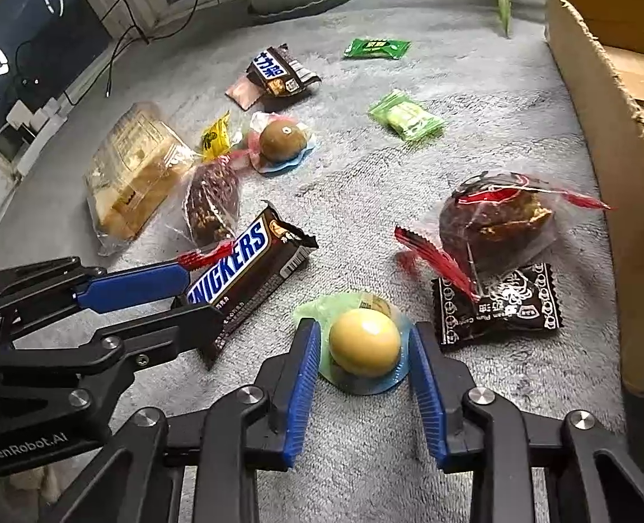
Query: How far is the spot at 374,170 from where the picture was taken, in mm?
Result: 174 mm
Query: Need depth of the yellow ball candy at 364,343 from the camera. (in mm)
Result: 118 mm
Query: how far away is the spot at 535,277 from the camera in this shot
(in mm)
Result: 118 mm
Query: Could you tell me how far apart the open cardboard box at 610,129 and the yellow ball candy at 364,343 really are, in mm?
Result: 133 mm
